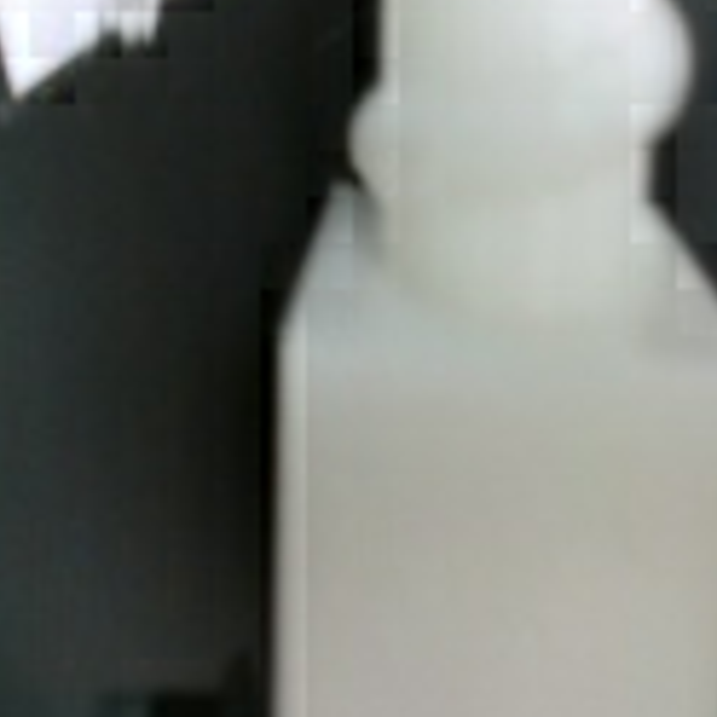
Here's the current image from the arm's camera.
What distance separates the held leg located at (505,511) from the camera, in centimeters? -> Looks like 5.3 cm.
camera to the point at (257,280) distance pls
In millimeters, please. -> Somewhere near 86 mm.
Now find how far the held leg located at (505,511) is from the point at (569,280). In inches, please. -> It comes to 0.4 in.
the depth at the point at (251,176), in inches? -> Around 3.3 in.
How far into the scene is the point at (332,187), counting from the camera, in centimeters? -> Roughly 8.4 cm from the viewpoint.
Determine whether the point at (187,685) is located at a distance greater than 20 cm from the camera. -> No
